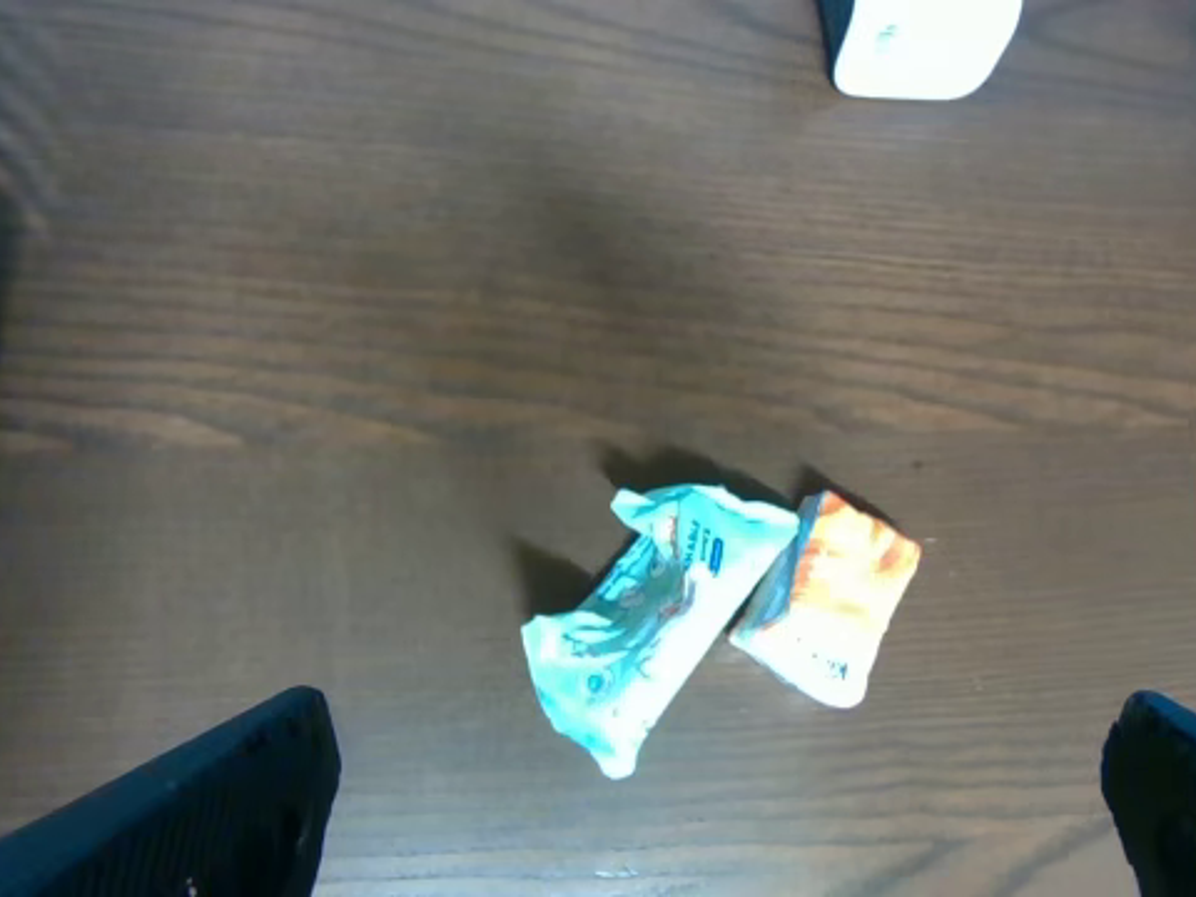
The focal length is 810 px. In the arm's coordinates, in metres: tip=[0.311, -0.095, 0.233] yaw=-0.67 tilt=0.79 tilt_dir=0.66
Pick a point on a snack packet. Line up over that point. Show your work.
Snack packet: at (614, 651)
Going straight down, the gripper lands at: (577, 711)
Error right in the image ≈ 0.012 m
Error up in the image ≈ 0.021 m
Image right, in the arm's axes = (cos(yaw), sin(yaw)) = (cos(-0.67), sin(-0.67)) = (0.784, -0.621)
Image up, in the arm's axes = (-sin(yaw), cos(yaw)) = (0.621, 0.784)
Move = error right × image right + error up × image up = 0.012 × (0.784, -0.621) + 0.021 × (0.621, 0.784) = (0.022, 0.009) m
Target = tip + move = (0.311, -0.095) + (0.022, 0.009) = (0.333, -0.086) m
Distance to move = √(0.022² + 0.009²) = 0.024 m
Lined up already (within 0.02 m)? 0.024 ≥ 0.02, so no
